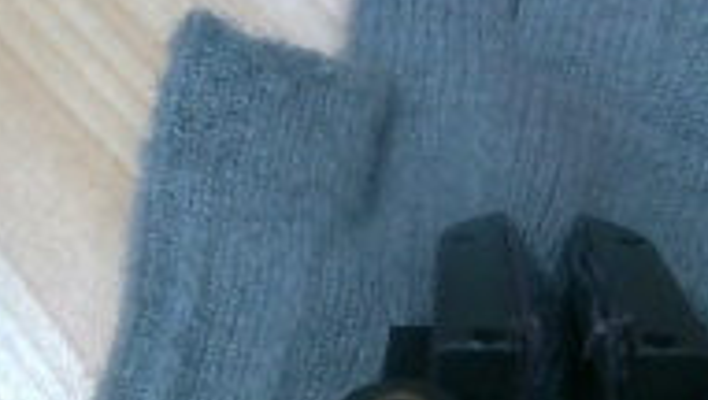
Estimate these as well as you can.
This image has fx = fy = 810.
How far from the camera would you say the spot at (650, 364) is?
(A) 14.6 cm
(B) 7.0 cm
(B) 7.0 cm
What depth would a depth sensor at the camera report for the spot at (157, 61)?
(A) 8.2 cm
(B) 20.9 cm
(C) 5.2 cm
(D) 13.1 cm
(D) 13.1 cm
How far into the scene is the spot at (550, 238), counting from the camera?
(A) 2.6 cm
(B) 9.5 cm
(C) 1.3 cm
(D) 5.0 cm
(B) 9.5 cm
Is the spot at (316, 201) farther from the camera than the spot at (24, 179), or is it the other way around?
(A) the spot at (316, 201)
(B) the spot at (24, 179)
(B) the spot at (24, 179)
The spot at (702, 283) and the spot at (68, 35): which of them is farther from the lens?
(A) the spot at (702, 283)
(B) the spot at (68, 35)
(B) the spot at (68, 35)
